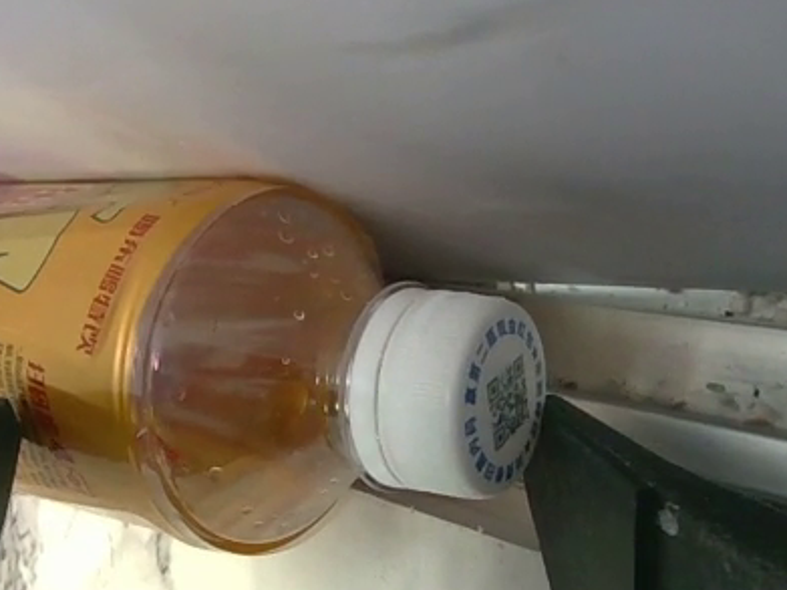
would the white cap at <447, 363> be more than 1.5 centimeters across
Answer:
Yes.
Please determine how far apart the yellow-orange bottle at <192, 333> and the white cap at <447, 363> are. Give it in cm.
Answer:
3.9
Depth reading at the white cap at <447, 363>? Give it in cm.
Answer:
12.3
